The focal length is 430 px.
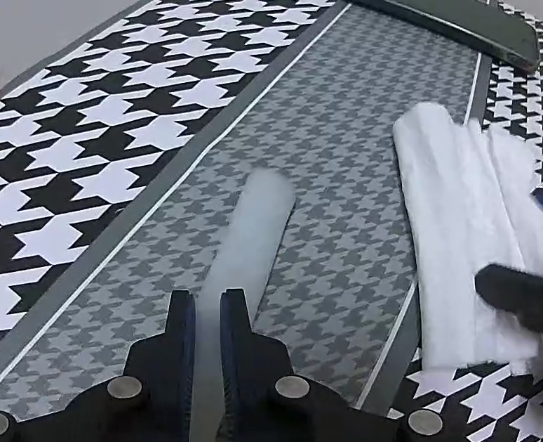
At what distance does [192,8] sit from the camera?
272 mm

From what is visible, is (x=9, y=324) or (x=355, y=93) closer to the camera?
(x=9, y=324)

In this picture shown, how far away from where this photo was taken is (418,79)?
23.9 centimetres

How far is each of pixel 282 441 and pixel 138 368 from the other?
0.034 metres

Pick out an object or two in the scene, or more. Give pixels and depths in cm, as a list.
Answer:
- pale foam strip [259, 223]: 16.6 cm
- houndstooth table mat [76, 152]: 18.4 cm
- cloth [462, 209]: 17.0 cm

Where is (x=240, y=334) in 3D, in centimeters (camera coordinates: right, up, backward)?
(-0.7, -2.7, -9.9)

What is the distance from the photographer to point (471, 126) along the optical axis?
20.4 cm

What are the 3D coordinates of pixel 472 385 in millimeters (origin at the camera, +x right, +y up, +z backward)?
(73, -59, -135)

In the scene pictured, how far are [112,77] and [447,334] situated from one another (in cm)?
20.7

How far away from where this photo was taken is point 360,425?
0.232 feet

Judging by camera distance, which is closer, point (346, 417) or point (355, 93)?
point (346, 417)

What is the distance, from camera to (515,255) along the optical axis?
162mm

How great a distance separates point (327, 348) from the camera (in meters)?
0.142

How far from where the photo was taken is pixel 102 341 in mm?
135

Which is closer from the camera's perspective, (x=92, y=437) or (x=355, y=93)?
(x=92, y=437)

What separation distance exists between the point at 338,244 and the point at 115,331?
0.088 metres

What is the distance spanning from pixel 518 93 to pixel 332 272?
0.639 ft

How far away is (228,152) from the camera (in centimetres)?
19.0
